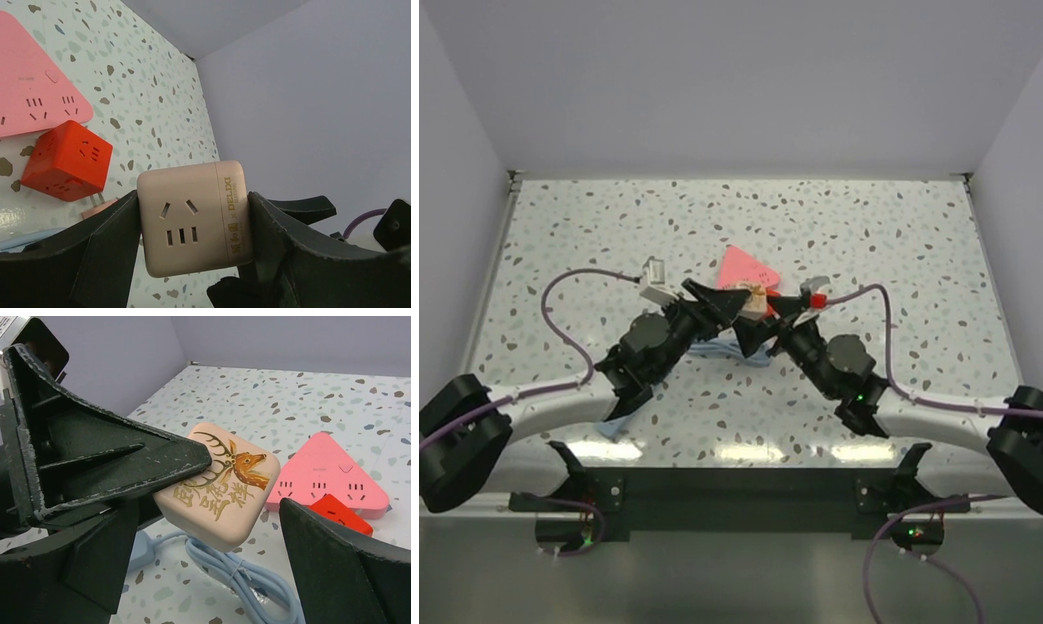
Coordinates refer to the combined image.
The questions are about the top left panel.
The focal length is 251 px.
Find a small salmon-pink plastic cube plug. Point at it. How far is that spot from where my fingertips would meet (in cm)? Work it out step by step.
Where the fingertips would meet: at (195, 197), depth ≈ 14.8 cm
Small salmon-pink plastic cube plug: at (186, 224), depth ≈ 12.8 cm
Forward = object depth − fingertip depth = 12.8 − 14.8 = -2.0 cm
Right of the fingertips ≈ -0.4 cm
Down from the fingertips ≈ 1.1 cm
Total distance = √(forward² + right² + down²) = √((-2.0)² + (-0.4)² + 1.1²) = 2.3 cm
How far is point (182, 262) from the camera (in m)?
0.13
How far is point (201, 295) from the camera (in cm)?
45.8
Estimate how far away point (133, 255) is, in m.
0.12
